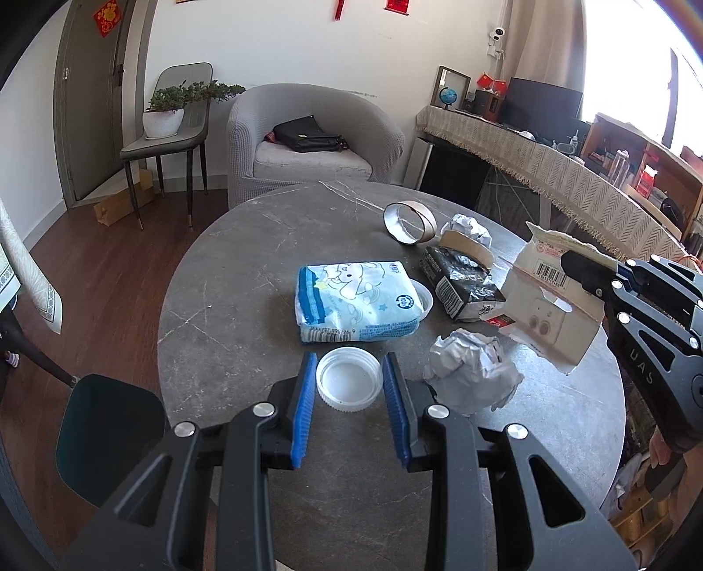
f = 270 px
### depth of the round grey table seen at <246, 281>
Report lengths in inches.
7.6 inches

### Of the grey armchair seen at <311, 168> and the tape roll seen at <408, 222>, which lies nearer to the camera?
the tape roll

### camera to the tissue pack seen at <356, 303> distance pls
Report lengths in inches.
6.3 inches

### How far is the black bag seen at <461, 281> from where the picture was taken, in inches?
8.0 inches

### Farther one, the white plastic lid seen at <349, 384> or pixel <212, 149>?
pixel <212, 149>

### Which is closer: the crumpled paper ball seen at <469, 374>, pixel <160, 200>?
the crumpled paper ball seen at <469, 374>

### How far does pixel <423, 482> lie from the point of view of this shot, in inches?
4.3 inches

